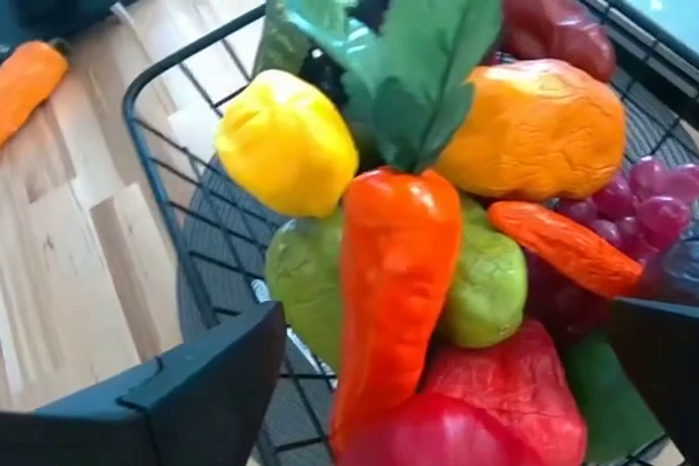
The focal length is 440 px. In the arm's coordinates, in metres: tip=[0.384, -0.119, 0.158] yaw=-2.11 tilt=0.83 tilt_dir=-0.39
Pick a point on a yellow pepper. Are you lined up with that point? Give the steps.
Yellow pepper: at (286, 141)
Going straight down, the gripper lands at: (461, 364)
Error right in the image ≈ -0.059 m
Error up in the image ≈ 0.075 m
Image right, in the arm's axes = (cos(yaw), sin(yaw)) = (cos(-2.11), sin(-2.11)) = (-0.513, -0.858)
Image up, in the arm's axes = (-sin(yaw), cos(yaw)) = (0.858, -0.513)
Move = error right × image right + error up × image up = -0.059 × (-0.513, -0.858) + 0.075 × (0.858, -0.513) = (0.095, 0.012) m
Goal = tip + move = (0.384, -0.119) + (0.095, 0.012) = (0.479, -0.107) m
Distance to move = √(0.095² + 0.012²) = 0.096 m
Lined up (within 0.02 m)? 0.096 ≥ 0.02, so no
